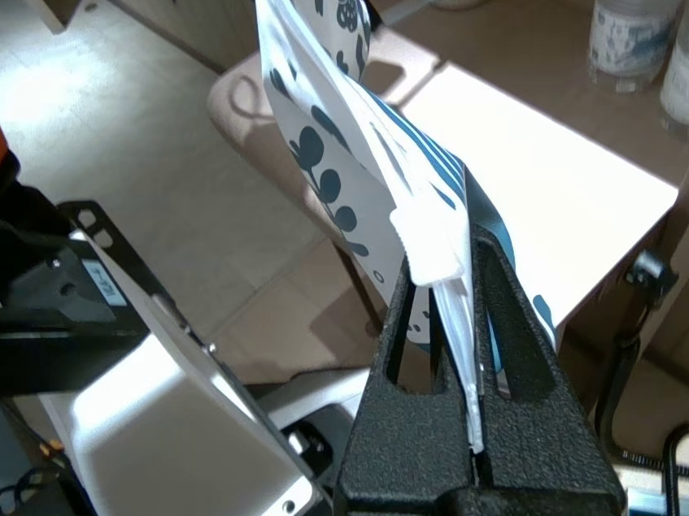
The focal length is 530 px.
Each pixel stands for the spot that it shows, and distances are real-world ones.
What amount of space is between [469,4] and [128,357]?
0.487 metres

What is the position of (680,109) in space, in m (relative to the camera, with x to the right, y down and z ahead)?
(0.277, -0.124, 0.403)

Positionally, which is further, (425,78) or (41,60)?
(41,60)

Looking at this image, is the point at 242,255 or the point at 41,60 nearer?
the point at 242,255

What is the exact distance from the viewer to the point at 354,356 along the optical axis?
49.04 inches

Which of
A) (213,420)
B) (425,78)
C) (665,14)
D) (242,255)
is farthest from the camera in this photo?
(242,255)

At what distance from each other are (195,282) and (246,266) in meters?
0.148

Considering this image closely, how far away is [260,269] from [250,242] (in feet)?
0.328

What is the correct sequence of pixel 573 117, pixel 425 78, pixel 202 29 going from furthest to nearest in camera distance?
1. pixel 202 29
2. pixel 425 78
3. pixel 573 117

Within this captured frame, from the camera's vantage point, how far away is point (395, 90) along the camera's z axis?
54.8 cm

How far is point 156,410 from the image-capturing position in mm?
303

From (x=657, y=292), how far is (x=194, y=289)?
1.257 metres

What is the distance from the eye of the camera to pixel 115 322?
0.979 ft

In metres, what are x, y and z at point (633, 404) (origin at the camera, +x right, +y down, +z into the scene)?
(0.615, 0.313, 1.062)

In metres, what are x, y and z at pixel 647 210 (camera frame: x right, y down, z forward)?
(0.249, -0.039, 0.405)

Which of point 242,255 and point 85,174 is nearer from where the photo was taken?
point 242,255

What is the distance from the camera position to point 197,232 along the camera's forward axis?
1.587 meters

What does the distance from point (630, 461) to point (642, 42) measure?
889 mm

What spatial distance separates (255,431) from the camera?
0.379 metres

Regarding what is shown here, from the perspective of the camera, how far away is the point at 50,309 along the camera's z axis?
28.2cm

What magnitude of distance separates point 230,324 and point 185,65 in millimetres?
1152

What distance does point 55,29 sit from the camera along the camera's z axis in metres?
2.405

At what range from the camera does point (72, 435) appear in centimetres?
29.0
